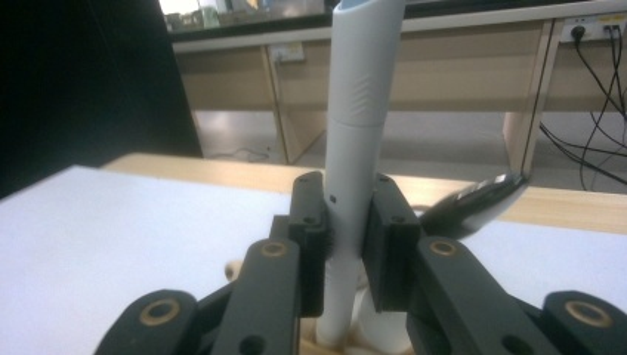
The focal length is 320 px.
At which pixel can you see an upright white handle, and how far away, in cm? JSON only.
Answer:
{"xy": [358, 111], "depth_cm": 7.1}

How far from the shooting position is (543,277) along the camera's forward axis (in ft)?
0.739

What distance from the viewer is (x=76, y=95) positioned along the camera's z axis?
116.3 cm

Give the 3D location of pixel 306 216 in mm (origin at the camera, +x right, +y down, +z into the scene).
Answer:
(-2, 10, 80)

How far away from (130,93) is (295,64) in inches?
28.97

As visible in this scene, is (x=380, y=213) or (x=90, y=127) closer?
(x=380, y=213)

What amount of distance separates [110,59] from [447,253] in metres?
1.515

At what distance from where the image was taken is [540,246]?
9.89 inches

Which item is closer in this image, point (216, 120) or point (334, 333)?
point (334, 333)

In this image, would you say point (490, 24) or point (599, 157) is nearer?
point (490, 24)

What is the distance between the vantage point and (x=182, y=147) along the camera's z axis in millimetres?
1385

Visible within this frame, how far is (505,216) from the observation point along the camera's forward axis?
316 millimetres

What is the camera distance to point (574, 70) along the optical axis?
1245 mm

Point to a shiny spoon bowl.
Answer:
(478, 201)

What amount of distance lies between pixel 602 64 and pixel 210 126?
2.524m

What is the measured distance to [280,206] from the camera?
13.64 inches

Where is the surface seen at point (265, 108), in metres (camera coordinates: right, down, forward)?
(-0.260, -0.376, 1.754)

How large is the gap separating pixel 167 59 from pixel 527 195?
127.6cm

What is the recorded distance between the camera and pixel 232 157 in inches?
83.07
